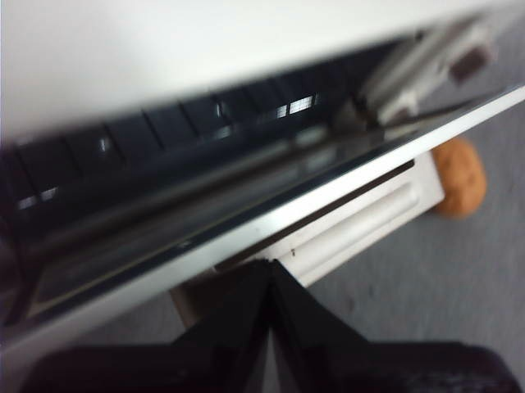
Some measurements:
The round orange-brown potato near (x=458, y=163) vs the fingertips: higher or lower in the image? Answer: Higher
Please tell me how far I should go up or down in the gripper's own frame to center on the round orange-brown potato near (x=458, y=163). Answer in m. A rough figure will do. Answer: Down by 0.02 m
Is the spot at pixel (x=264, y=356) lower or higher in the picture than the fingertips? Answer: Lower
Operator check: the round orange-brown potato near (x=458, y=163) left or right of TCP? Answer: Right
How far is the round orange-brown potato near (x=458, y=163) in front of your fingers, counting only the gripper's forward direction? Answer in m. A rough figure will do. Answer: 0.23 m
